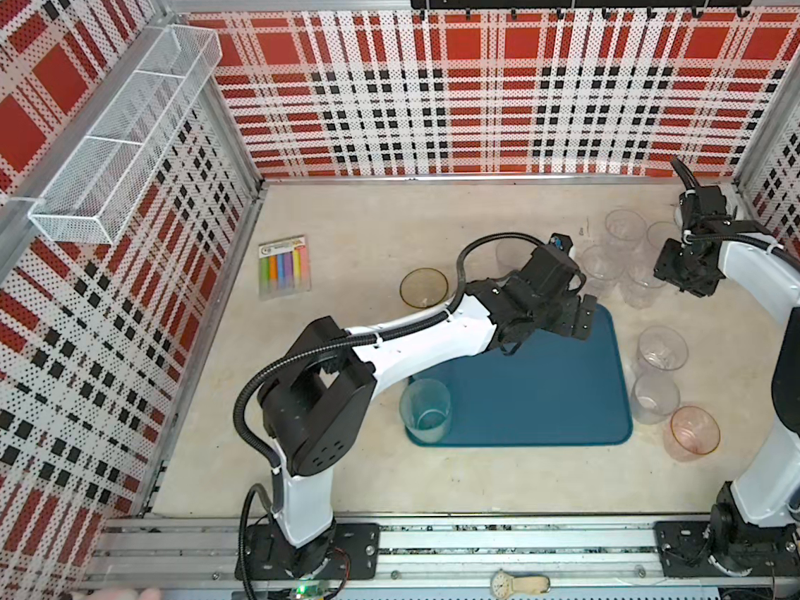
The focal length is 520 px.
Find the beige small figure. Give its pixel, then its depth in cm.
(504, 584), 70.8 cm
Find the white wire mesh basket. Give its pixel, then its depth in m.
(90, 196), 0.693 m
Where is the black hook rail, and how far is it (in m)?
(427, 5), 0.900 m
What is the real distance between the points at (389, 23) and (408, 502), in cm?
82.6
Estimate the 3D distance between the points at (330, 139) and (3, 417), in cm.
76.2
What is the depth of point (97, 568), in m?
0.750
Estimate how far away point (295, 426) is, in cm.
48.3
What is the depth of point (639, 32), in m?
0.992
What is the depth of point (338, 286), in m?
1.048
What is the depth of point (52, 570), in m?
0.682
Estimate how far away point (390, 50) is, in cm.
102.1
